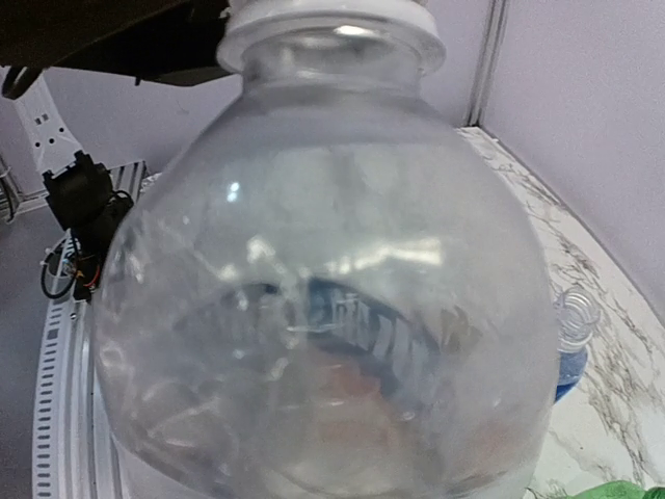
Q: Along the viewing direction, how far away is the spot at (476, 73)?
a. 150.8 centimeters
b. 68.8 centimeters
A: b
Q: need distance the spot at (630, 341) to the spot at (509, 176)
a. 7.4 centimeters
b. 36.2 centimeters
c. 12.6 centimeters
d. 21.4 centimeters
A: b
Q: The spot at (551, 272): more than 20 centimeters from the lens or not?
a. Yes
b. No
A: a
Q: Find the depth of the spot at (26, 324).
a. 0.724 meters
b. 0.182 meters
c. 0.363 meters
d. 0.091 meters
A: c
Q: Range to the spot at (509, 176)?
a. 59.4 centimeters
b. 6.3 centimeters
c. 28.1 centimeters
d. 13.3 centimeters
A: a
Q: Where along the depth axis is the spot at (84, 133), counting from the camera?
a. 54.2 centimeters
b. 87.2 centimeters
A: a
